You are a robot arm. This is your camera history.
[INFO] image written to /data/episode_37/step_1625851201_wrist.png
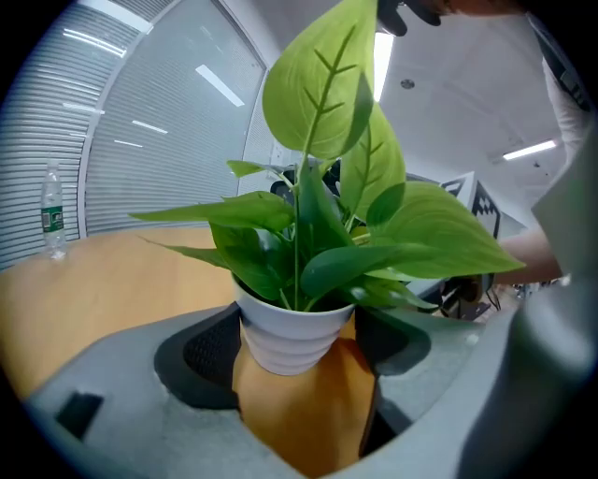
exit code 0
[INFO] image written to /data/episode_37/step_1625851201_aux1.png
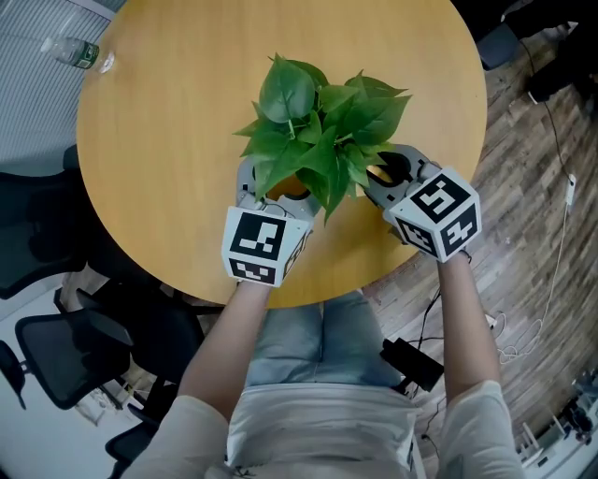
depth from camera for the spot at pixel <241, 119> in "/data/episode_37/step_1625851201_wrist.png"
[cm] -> 99.1 centimetres
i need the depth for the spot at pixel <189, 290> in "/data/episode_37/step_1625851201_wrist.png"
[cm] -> 20.1 centimetres
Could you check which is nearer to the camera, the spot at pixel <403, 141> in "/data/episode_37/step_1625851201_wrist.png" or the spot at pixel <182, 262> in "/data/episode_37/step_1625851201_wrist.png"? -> the spot at pixel <182, 262> in "/data/episode_37/step_1625851201_wrist.png"
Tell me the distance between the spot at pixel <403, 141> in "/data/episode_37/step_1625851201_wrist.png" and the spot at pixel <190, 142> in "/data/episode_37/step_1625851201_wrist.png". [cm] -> 381.1 centimetres
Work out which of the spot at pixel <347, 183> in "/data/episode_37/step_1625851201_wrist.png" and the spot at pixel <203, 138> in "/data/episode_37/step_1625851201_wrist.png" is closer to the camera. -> the spot at pixel <347, 183> in "/data/episode_37/step_1625851201_wrist.png"
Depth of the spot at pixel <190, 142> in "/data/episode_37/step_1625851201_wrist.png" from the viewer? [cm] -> 64.8 centimetres
